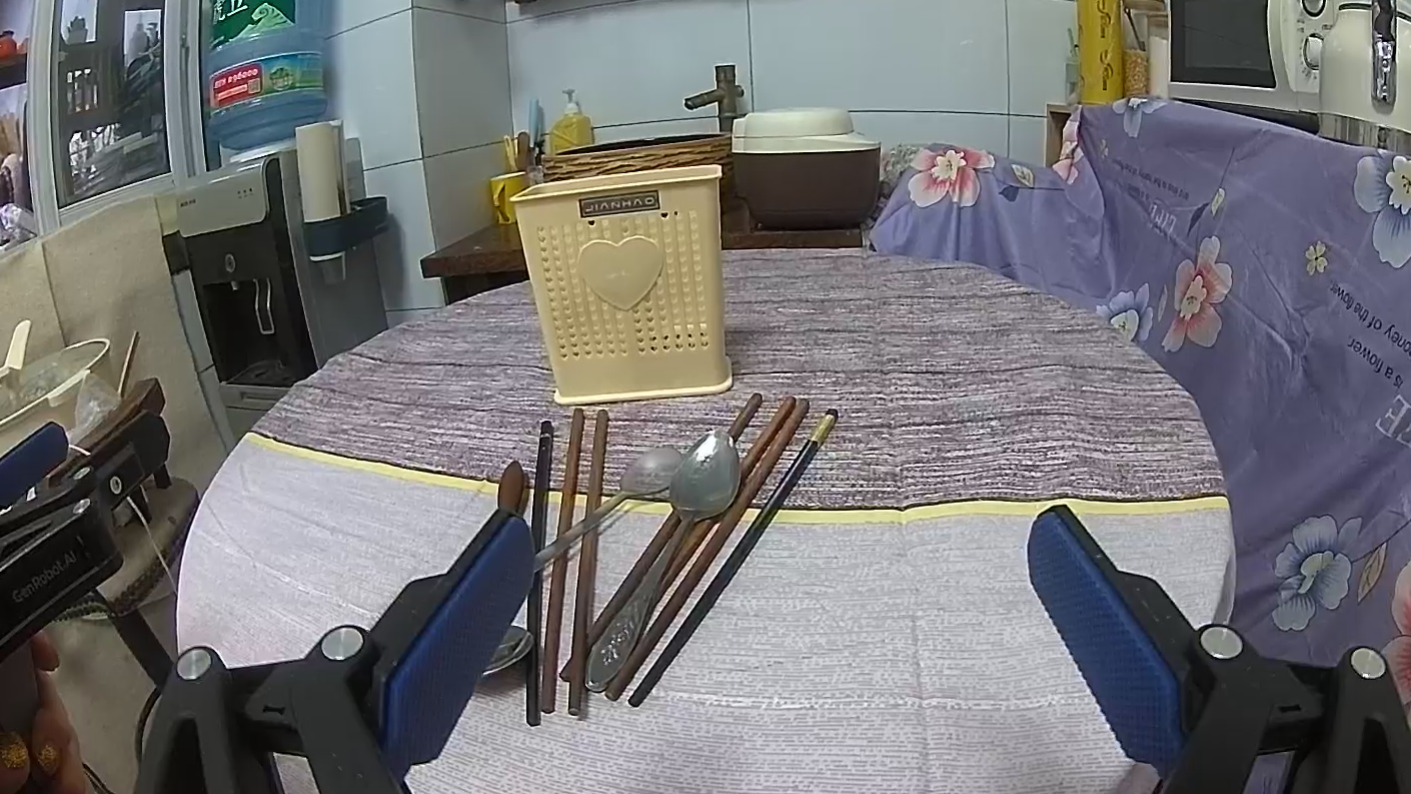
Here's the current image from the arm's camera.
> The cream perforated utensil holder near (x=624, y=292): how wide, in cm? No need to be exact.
around 13 centimetres
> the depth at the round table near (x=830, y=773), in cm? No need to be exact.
around 17 centimetres
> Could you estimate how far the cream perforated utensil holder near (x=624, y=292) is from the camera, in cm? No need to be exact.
around 41 centimetres
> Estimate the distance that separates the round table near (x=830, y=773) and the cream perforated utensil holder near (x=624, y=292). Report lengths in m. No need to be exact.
around 0.32 metres
